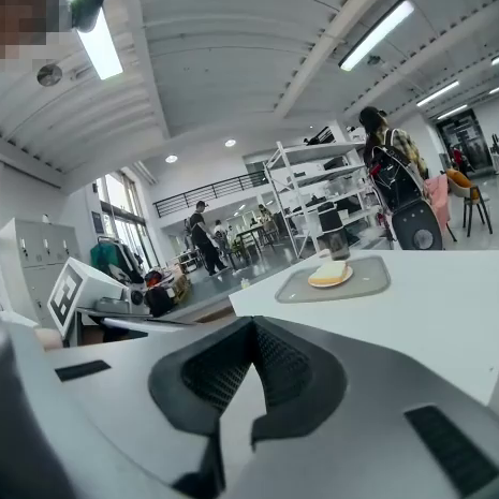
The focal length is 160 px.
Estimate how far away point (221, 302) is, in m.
2.379
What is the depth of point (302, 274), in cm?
69.9
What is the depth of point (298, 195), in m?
2.074
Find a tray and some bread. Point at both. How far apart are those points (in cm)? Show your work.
Tray: pixel (371, 278), depth ≈ 42.6 cm
Bread: pixel (329, 273), depth ≈ 51.5 cm
Gap in the image plane ≈ 10.3 cm
Depth gap = 51.5 - 42.6 = 8.9 cm
Distance = √(gap in the image plane² + depth gap²) = √(10.3² + 8.9²) = 13.6 cm
